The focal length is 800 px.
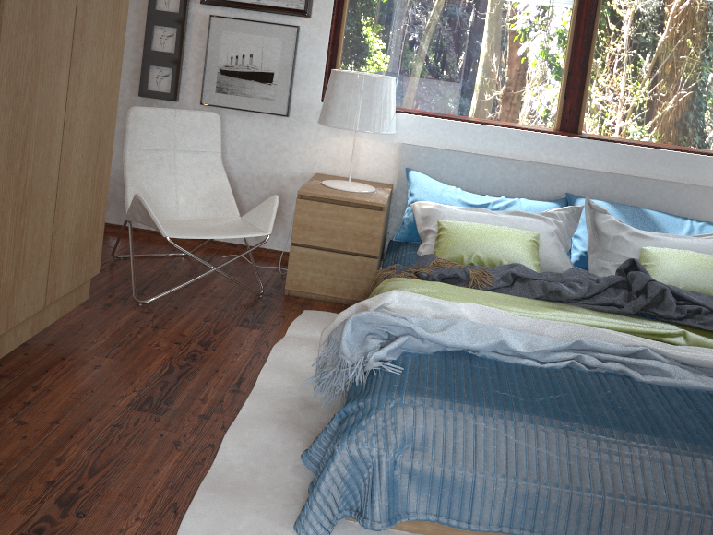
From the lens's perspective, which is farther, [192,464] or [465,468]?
[192,464]

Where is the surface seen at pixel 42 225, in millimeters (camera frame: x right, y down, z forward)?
(-1013, -135, 2614)

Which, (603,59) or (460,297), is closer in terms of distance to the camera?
(460,297)

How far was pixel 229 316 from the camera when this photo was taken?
3.59 metres

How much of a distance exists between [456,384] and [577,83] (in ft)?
8.12

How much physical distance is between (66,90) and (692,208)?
3200 millimetres

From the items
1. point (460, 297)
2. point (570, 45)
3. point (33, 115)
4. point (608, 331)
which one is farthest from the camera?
point (570, 45)

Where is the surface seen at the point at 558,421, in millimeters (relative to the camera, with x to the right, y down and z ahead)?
(542, 401, 2292)

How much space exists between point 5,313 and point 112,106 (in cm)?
88

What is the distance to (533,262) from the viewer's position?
3595 millimetres

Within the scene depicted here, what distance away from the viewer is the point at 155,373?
2.95m

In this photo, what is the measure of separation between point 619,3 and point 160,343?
2933mm

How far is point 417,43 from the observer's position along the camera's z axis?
4347mm

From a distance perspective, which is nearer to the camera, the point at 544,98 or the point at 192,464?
the point at 192,464

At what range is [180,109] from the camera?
4020mm

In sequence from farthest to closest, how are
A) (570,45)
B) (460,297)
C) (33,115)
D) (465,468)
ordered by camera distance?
(570,45) > (460,297) > (33,115) > (465,468)

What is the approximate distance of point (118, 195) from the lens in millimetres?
4594

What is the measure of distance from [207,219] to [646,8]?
2.58 metres

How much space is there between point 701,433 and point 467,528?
2.34ft

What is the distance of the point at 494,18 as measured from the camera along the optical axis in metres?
4.27

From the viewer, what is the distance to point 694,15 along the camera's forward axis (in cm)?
416

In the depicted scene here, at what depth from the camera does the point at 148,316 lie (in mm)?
3459

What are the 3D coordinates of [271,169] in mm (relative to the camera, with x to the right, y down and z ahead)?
(-473, -543, 4465)
